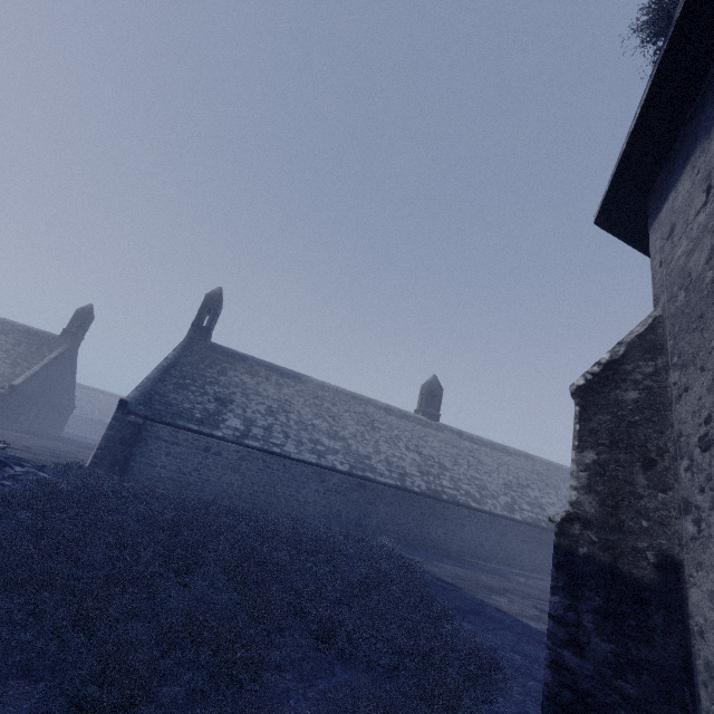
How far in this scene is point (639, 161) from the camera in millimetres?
5164

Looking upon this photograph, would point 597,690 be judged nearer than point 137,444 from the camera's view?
Yes

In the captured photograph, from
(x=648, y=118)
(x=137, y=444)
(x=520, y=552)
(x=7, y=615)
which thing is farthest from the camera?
(x=520, y=552)

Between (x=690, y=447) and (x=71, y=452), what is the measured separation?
95.8 ft

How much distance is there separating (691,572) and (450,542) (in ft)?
64.4

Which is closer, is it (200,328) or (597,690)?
(597,690)

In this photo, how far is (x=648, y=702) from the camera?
3521mm

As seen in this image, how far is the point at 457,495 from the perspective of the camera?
22.2 m

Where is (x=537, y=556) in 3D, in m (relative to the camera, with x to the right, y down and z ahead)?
(11.58, 12.79, 22.94)

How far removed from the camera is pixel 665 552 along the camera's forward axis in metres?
3.86

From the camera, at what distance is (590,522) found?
14.7 ft

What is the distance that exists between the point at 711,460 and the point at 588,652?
99.4 inches

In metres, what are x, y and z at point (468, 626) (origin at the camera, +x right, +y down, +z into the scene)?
(2.23, 5.42, 7.18)

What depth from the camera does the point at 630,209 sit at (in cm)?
600

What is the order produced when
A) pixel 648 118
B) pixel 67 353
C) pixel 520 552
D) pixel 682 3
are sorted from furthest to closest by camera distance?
pixel 67 353
pixel 520 552
pixel 648 118
pixel 682 3

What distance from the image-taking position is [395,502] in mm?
20328

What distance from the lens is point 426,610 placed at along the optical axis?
19.3 ft

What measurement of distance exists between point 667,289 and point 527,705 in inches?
220

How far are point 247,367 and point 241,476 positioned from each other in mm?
8509

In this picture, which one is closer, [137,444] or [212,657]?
[212,657]

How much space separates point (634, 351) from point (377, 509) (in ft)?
57.2

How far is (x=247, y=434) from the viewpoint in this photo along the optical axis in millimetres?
18625

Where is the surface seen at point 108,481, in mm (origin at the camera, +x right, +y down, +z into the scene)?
(-7730, 3874, 11117)
